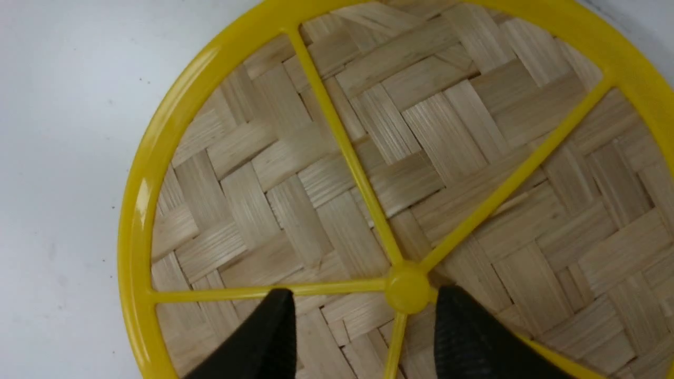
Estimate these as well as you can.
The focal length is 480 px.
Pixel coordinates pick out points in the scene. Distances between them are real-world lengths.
The direct distance between the point at (492, 36) and the point at (96, 209) works out to 16.0 cm.
The point at (492, 36) has a depth from the camera of 16.6 cm.
The 3D distance between the point at (563, 191) and the point at (604, 279) comes to 3.3 cm.
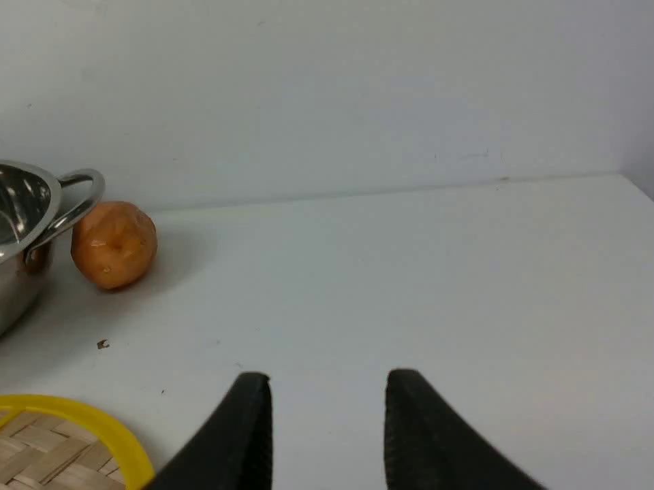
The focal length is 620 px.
The direct distance between the bare white table at (469, 272) and the lid at (27, 442) works out to 29.5 cm.
The bare white table at (469, 272) has a depth from the camera of 43.9 cm.
The 3D distance between the point at (242, 269) and the point at (494, 295) comes to 18.3 cm.
